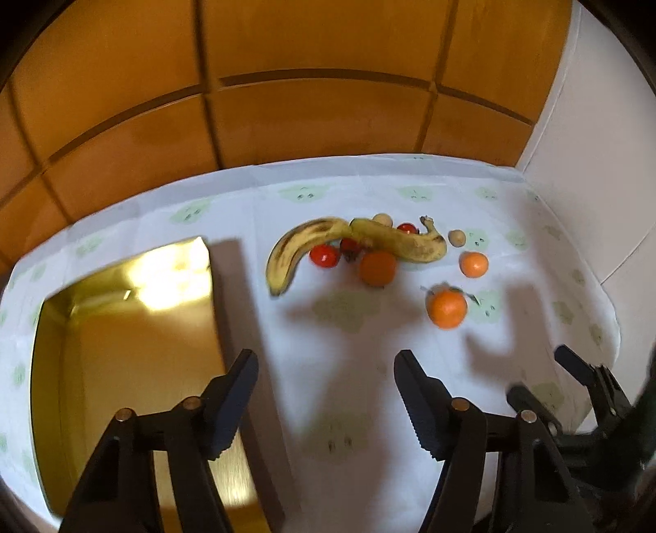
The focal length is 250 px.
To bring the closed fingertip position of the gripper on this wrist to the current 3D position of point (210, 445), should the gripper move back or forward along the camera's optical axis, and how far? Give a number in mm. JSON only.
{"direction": "back", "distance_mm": 73}

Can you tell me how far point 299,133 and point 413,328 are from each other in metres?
0.364

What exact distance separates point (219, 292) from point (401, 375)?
228 mm

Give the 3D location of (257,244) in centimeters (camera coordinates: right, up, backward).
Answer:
(-8.7, 5.3, -31.0)

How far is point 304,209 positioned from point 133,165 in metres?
0.335

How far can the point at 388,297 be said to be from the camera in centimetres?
28.7

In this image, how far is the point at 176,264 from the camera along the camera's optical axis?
254mm

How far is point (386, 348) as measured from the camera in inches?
10.04

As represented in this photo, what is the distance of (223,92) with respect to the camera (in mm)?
280

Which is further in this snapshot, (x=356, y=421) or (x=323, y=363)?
(x=323, y=363)

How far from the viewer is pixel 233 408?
0.079m

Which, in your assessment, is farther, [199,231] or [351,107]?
[351,107]

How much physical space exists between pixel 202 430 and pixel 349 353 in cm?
19.9

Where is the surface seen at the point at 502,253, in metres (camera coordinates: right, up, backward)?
(0.295, 0.054, -0.343)

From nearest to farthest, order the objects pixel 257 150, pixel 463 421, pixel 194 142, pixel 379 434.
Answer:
pixel 463 421
pixel 379 434
pixel 194 142
pixel 257 150

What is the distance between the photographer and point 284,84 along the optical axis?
296 millimetres

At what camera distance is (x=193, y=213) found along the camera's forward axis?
1.078ft

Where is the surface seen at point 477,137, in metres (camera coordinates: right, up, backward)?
(0.357, 0.350, -0.439)

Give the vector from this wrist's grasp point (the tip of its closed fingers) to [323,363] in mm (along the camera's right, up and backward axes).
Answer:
(-2, -42, -111)

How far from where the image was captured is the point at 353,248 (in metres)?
0.294

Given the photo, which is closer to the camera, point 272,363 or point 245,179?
point 272,363

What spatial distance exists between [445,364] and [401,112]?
43.1cm

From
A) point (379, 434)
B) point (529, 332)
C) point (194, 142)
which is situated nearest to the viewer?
point (379, 434)

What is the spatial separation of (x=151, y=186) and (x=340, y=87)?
1.263ft

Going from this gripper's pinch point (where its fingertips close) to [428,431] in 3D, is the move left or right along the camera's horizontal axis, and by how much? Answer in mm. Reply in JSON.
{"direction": "right", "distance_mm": 37}

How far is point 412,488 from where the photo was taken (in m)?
0.176

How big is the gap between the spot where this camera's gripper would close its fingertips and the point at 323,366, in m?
0.119
